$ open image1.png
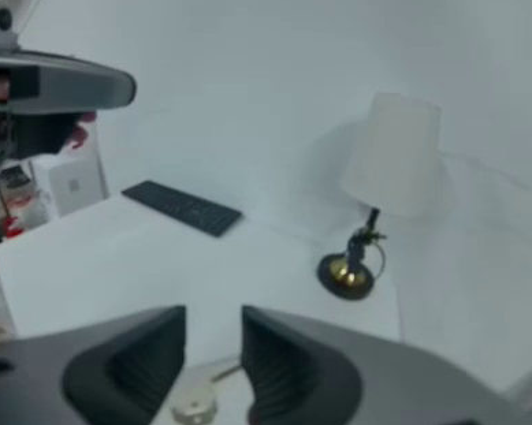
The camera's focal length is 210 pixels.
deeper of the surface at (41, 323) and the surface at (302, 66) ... The surface at (302, 66)
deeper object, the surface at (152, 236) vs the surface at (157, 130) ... The surface at (157, 130)
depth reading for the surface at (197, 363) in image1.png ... 0.252m
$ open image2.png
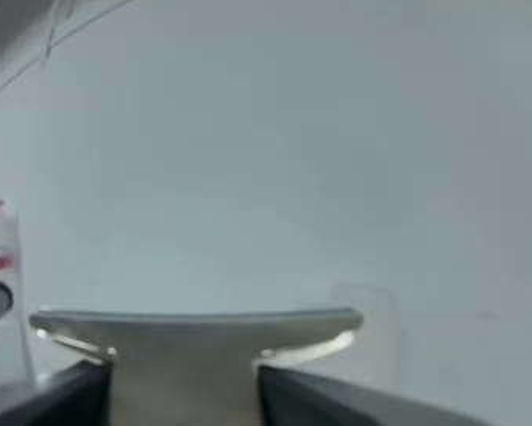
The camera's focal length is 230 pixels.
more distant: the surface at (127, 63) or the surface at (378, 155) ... The surface at (127, 63)
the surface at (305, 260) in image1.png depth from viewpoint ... 0.517m
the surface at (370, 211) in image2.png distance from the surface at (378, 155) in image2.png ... 0.124m
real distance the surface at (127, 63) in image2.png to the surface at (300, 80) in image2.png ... 0.566m
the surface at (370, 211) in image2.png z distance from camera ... 0.520m
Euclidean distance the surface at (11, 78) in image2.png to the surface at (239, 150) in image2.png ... 1.547m
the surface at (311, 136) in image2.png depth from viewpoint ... 0.554m
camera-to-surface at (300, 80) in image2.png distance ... 0.575m
